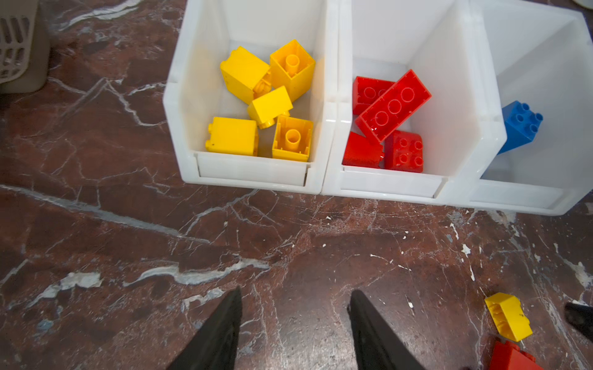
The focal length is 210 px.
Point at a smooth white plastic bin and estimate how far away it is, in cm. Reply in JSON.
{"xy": [258, 25], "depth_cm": 22.5}
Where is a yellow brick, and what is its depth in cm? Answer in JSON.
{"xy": [233, 134], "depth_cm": 18.6}
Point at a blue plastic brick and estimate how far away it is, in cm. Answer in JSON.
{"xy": [522, 121], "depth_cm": 20.8}
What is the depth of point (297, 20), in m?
0.217
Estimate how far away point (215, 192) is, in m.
0.207
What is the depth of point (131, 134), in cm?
21.2
